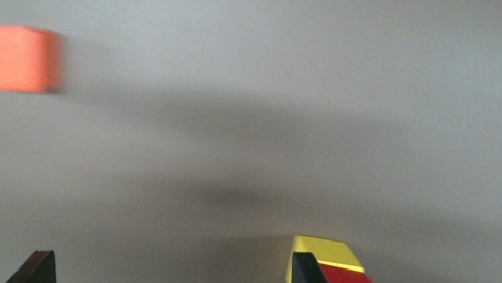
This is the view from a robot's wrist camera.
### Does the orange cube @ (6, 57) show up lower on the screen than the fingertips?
No.

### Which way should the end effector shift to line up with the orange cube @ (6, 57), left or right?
The answer is left.

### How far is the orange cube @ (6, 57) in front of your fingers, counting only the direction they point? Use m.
0.16 m in the pointing direction.

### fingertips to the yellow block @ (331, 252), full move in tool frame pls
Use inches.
It's 5 in right, 3 in down and 8 in forward.

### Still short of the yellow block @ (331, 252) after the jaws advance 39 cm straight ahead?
No

